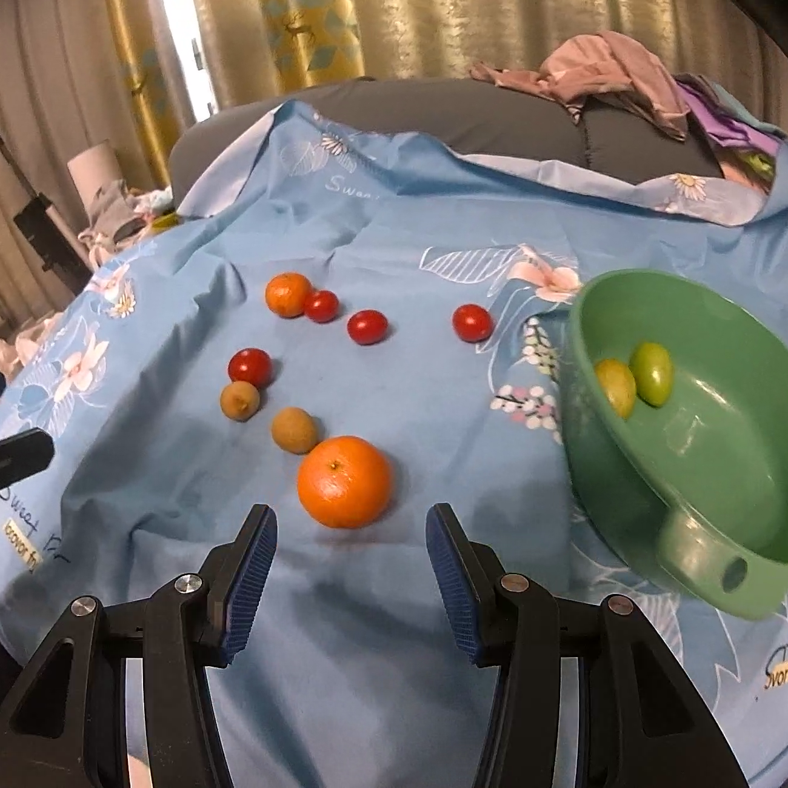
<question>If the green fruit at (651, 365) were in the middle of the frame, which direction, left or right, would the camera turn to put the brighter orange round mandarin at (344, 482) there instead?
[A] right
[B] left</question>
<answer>B</answer>
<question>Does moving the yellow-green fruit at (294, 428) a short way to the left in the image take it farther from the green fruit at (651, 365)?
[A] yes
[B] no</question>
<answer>A</answer>
